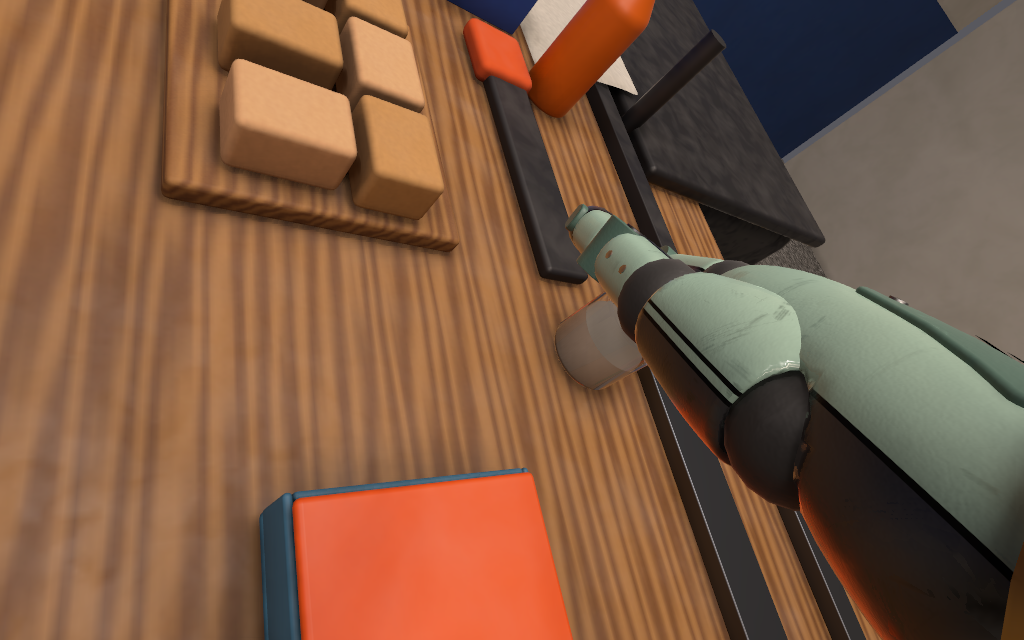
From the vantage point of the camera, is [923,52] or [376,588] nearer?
[376,588]

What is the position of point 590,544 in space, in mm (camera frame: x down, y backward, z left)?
(175, -433, -61)

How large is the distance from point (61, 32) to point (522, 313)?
1.265ft

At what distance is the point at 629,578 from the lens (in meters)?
0.440

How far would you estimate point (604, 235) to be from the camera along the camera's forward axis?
0.427 feet

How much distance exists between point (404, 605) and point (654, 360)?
0.235 metres

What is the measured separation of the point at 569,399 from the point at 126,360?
1.079 ft

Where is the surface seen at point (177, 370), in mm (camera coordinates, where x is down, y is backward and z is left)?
(28, -312, 188)

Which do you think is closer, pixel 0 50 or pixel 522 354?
pixel 0 50

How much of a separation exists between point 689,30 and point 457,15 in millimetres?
799

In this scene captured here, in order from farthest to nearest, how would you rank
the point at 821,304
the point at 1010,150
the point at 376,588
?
the point at 1010,150
the point at 376,588
the point at 821,304

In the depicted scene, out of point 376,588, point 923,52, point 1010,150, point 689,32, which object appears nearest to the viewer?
point 376,588

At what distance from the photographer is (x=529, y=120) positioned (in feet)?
2.140

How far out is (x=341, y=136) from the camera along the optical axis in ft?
1.259

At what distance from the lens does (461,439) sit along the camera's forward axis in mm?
406

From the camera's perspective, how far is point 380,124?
1.360 feet

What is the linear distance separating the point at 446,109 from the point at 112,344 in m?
0.404

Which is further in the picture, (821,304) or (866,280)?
(866,280)

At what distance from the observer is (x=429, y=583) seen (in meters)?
0.285

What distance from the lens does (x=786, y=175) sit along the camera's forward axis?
119.6cm

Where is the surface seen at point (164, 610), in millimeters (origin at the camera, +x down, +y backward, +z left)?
(136, -260, 163)

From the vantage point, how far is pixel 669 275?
10.2 centimetres

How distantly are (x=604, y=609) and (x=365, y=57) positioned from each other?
463mm
